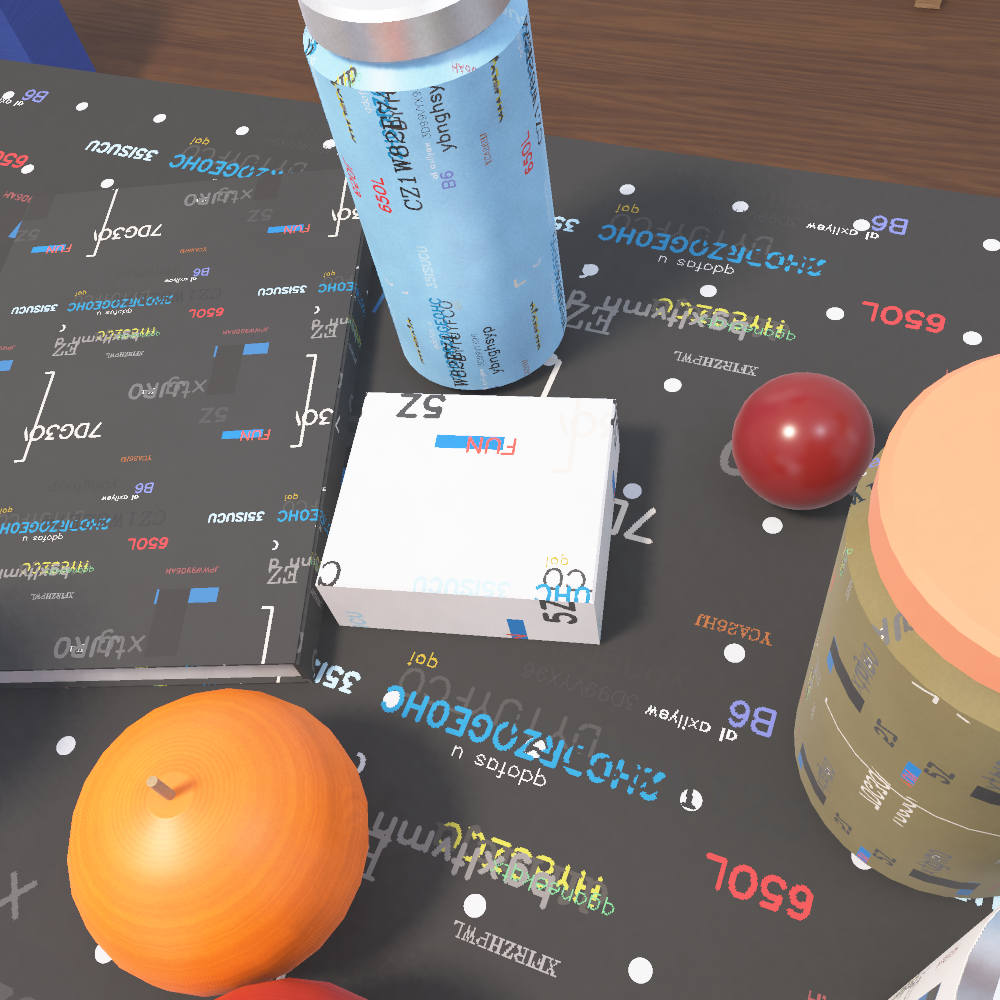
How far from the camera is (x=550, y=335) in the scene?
1.219 ft

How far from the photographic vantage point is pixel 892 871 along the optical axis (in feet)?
0.863

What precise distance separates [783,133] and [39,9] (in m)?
1.122

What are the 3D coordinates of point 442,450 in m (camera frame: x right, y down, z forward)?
(-0.018, -0.016, 0.334)

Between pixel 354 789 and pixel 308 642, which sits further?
pixel 308 642

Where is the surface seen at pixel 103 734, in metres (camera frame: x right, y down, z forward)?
(-0.125, 0.074, 0.328)

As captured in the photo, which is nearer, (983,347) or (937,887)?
(937,887)

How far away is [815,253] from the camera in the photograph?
39.6 centimetres

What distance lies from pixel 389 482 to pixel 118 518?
3.87 inches

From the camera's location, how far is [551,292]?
1.176 ft

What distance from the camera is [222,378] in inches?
15.07

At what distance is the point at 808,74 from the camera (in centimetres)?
158.4

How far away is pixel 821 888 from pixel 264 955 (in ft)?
0.469

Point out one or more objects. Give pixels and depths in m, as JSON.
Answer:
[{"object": "ball", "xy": [803, 440], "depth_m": 0.305}]

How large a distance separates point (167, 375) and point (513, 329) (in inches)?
5.22

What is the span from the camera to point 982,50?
5.113 ft

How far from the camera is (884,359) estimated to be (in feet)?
1.197

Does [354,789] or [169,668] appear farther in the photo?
[169,668]
